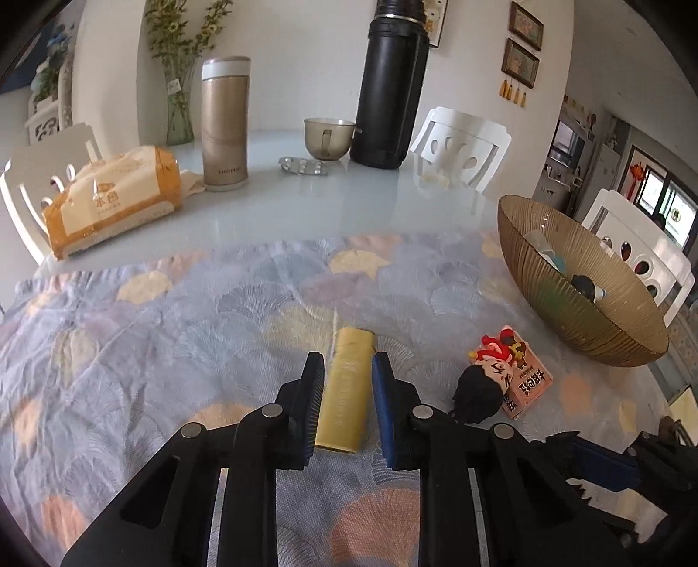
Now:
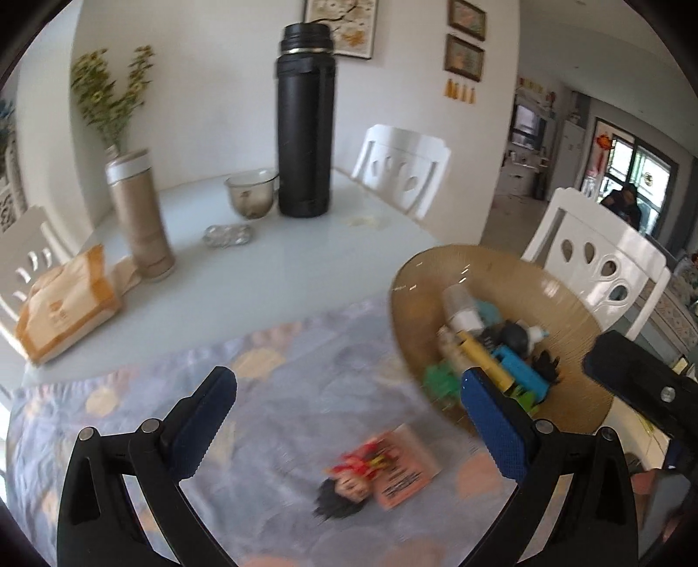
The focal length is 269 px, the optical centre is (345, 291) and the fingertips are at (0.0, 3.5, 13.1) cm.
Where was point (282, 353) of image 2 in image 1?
[383, 258]
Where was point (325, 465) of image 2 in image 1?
[448, 364]
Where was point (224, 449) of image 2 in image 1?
[327, 340]
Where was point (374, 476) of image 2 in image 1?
[512, 365]
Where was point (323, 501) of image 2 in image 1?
[464, 394]
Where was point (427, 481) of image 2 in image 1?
[547, 385]
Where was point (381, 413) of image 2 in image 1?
[491, 321]
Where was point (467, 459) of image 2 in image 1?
[565, 377]
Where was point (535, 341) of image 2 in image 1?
[597, 297]
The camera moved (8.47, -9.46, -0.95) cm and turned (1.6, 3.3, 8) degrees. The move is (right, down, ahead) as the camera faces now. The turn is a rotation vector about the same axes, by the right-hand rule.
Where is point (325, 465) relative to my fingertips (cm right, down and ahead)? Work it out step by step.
Match in image 1: (448, 364)
Lens distortion: too large to triangulate
Depth ≈ 18.4 cm
Right of the camera ≈ -1.6 cm
Down from the camera ≈ 14.0 cm
From the fingertips = (right, down, depth) − fingertips = (-1.6, 14.0, 18.4) − (0.0, 3.5, 13.1) = (-1.6, 10.5, 5.3) cm
Is that point where the fingertips would close? no
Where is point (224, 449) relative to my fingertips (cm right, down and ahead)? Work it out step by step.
Match in image 1: (327, 340)
Lens distortion: too large to triangulate
Depth ≈ 18.3 cm
Right of the camera ≈ -10.3 cm
Down from the camera ≈ 13.4 cm
From the fingertips = (right, down, depth) − fingertips = (-10.3, 13.4, 18.3) − (0.0, 3.5, 13.1) = (-10.3, 9.9, 5.2) cm
Is that point where the fingertips would close? no
